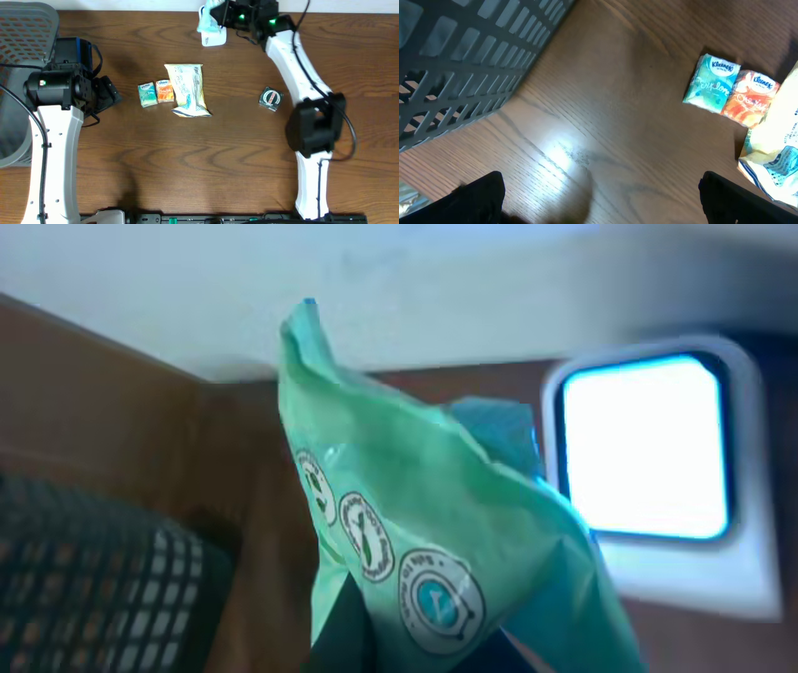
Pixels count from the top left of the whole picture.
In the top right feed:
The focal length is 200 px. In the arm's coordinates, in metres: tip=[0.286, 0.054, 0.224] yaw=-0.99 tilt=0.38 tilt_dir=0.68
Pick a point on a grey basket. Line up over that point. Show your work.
Grey basket: pixel (461, 56)
Where the gripper would land: (604, 122)
Gap right in the image ≈ -0.106 m
Gap up in the image ≈ 0.070 m
Image right, in the arm's axes = (cos(yaw), sin(yaw)) = (cos(-0.99), sin(-0.99)) = (0.549, -0.836)
Image up, in the arm's axes = (-sin(yaw), cos(yaw)) = (0.836, 0.549)
Move = gap right × image right + gap up × image up = -0.106 × (0.549, -0.836) + 0.070 × (0.836, 0.549) = (0.000, 0.127) m
New position = tip + move = (0.286, 0.054) + (0.000, 0.127) = (0.286, 0.181) m
Distance to move = √(0.000² + 0.127²) = 0.127 m
Already lined up (within 0.02 m)? 0.127 ≥ 0.02, so no
